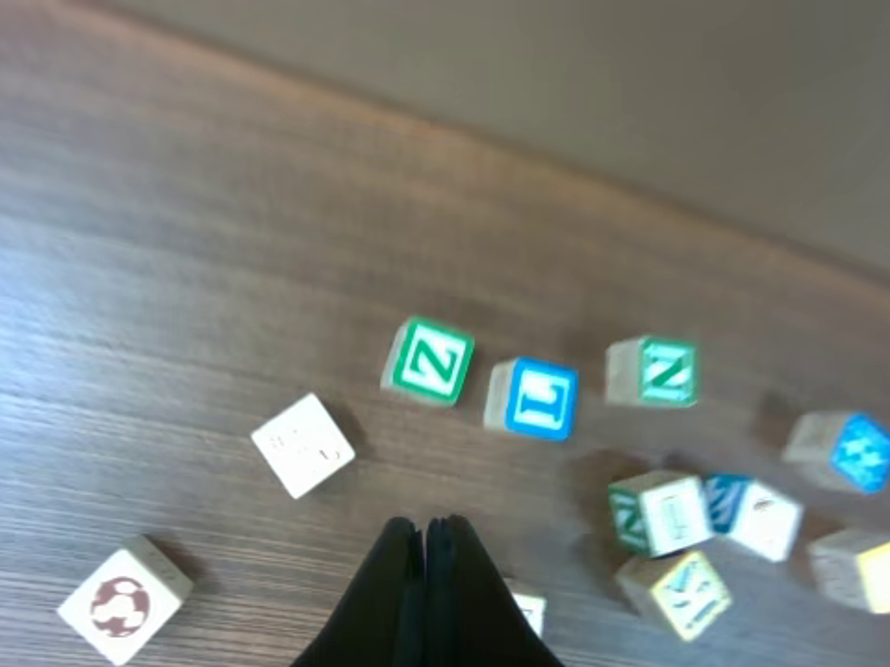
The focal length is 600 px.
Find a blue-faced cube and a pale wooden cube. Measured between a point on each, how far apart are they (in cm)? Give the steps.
Blue-faced cube: at (534, 386), depth ≈ 26.5 cm
Pale wooden cube: at (675, 590), depth ≈ 26.5 cm
Difference across the image ≈ 11.0 cm
Depth difference = 26.5 - 26.5 = 0.0 cm
Distance = √(difference across the image² + depth difference²) = √(11.0² + 0.0²) = 11.0 cm
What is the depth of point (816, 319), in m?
0.342
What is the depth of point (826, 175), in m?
0.279
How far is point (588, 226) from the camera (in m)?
0.320
